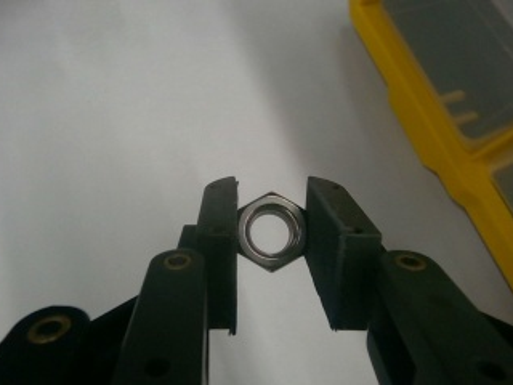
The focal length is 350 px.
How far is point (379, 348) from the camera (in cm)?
7.0
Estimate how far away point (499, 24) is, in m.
0.155
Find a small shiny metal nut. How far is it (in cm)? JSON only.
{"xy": [271, 204], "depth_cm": 8.7}
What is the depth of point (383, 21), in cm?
22.2
